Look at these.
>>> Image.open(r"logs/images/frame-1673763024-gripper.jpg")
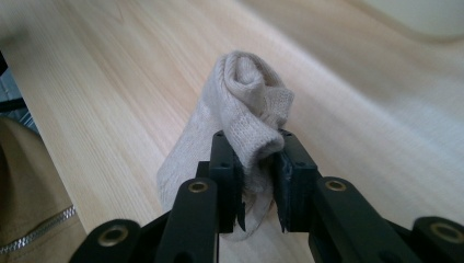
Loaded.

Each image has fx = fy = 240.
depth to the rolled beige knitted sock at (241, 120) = 0.08 m
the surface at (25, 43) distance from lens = 0.26 m
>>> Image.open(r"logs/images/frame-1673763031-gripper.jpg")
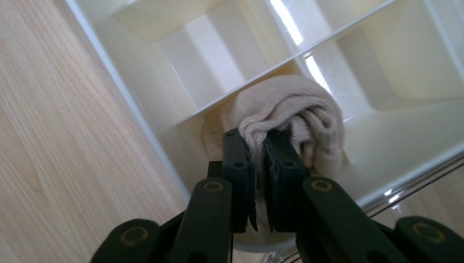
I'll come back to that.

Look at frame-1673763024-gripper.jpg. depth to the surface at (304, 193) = 0.07 m
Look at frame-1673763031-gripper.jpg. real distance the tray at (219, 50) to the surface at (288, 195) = 0.11 m
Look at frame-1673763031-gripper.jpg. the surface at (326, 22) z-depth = 0.15 m
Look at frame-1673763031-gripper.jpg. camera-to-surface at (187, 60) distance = 0.15 m
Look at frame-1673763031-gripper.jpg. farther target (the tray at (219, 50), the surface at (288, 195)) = The tray at (219, 50)
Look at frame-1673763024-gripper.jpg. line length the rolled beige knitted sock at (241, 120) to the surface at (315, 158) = 0.07 m
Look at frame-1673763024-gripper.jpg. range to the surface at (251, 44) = 0.16 m
